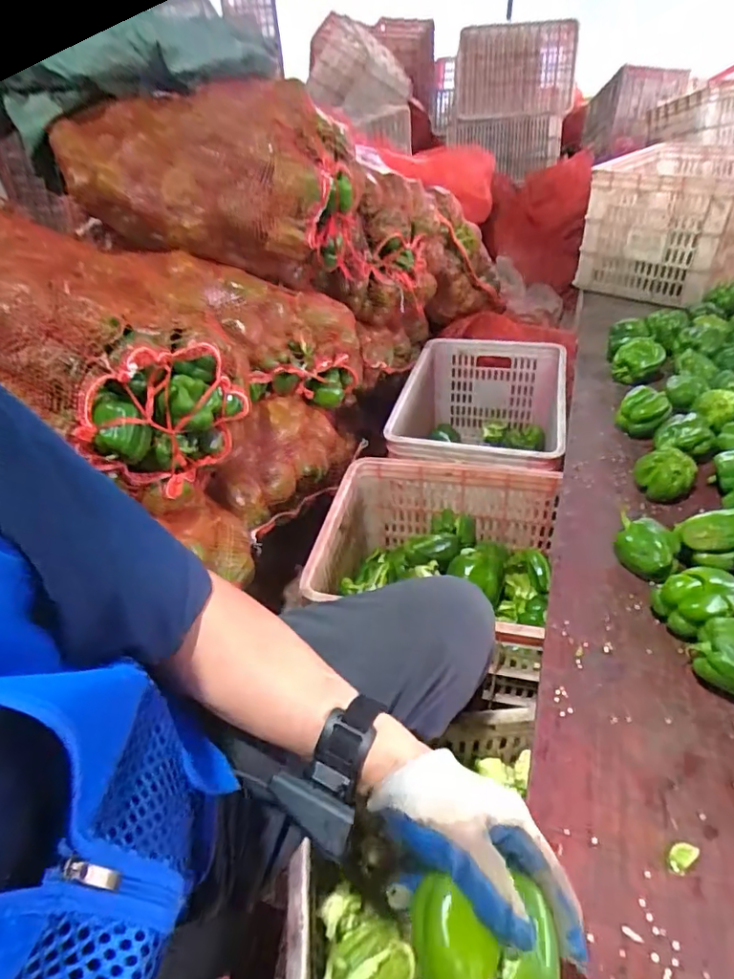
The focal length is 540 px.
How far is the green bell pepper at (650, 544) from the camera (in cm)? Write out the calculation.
Endpoints: (646, 517), (646, 581)
Actual size ≈ 8.3 cm
Size in pixels = 581 - 517 = 64 px
Depth = focal length · actual size / size in pixels = 540 · 8.3 / 64 = 70.0 cm
